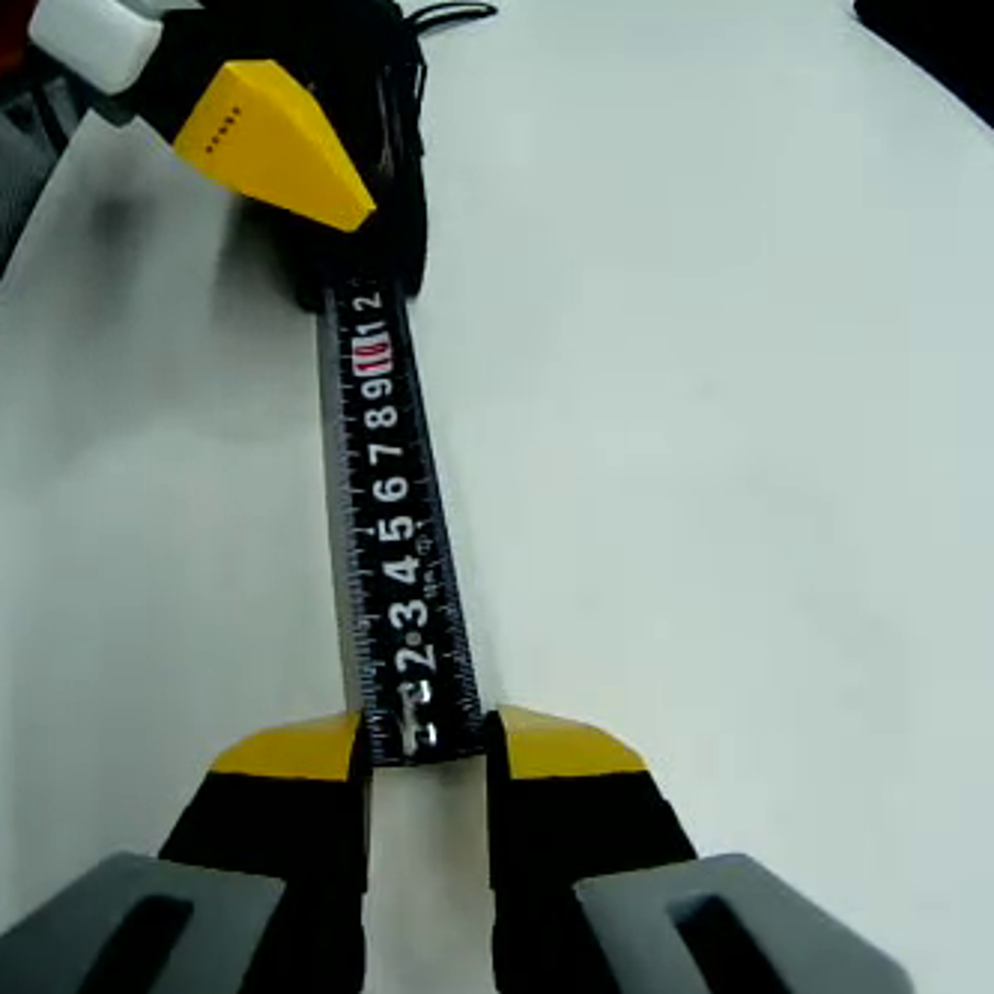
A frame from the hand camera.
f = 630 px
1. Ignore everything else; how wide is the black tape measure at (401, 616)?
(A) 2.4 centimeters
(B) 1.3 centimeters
(A)
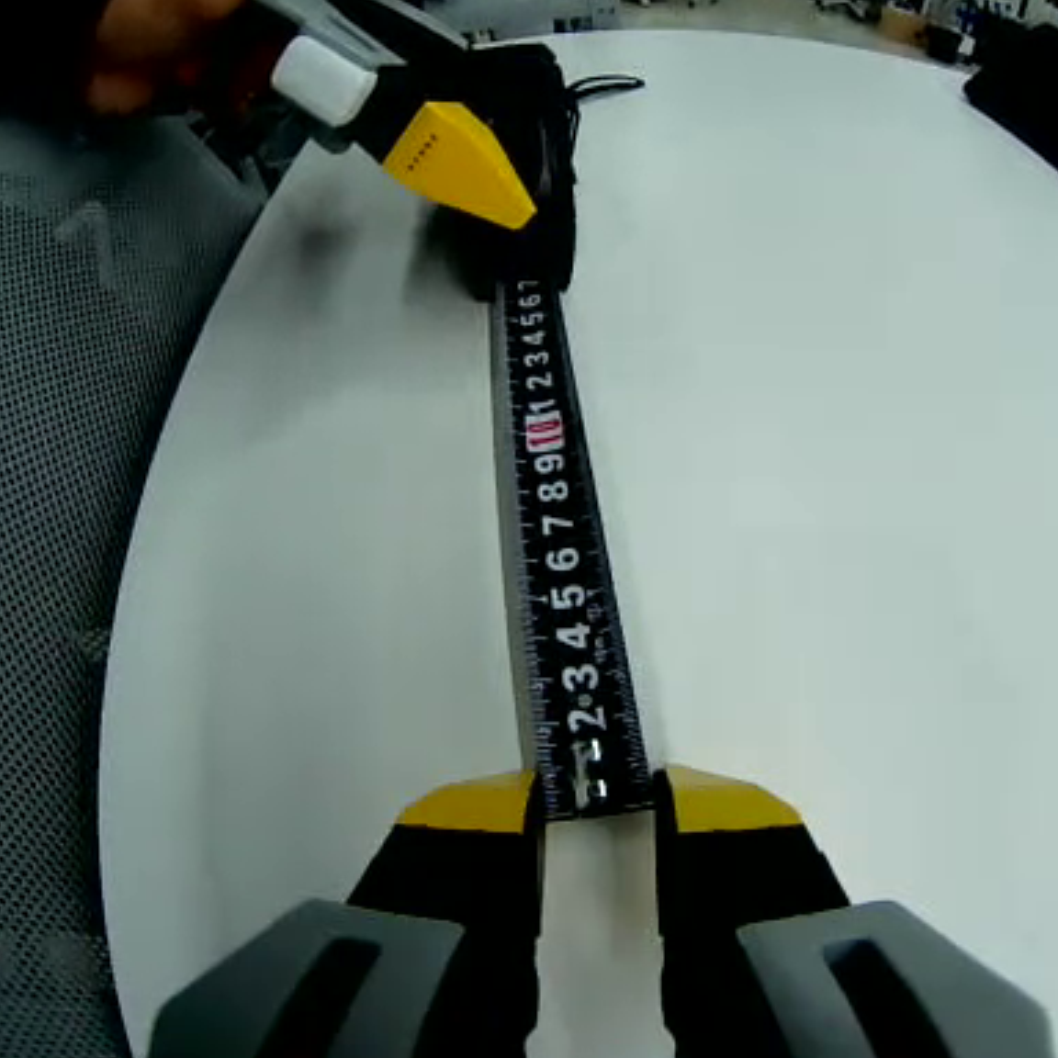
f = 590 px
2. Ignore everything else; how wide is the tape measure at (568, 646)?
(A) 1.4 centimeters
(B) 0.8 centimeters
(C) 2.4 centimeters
(C)
